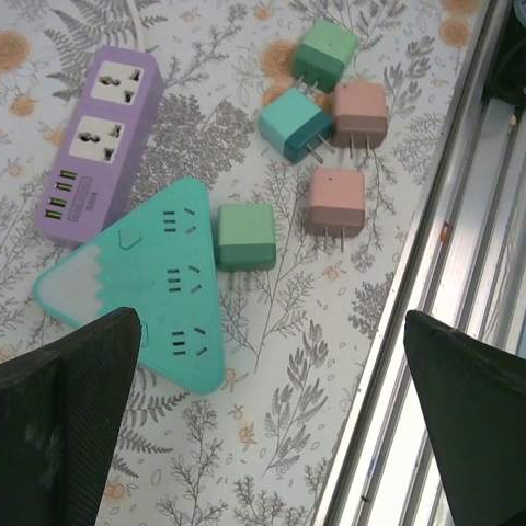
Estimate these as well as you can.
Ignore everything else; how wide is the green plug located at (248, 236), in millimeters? 44 millimeters
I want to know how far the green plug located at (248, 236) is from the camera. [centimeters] 30.5 centimeters
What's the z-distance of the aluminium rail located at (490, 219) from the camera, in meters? 0.345 meters
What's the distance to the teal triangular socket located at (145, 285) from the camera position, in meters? 0.283 meters
